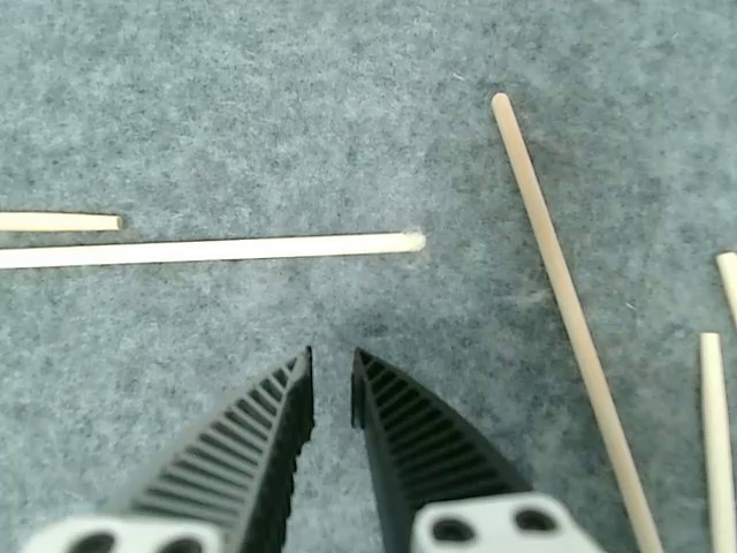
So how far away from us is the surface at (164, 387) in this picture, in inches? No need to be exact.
7
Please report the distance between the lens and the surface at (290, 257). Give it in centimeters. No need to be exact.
18
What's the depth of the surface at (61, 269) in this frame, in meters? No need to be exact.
0.18
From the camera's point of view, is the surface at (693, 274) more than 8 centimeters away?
yes
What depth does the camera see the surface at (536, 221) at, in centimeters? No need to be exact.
18
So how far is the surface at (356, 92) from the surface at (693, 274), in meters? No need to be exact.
0.13
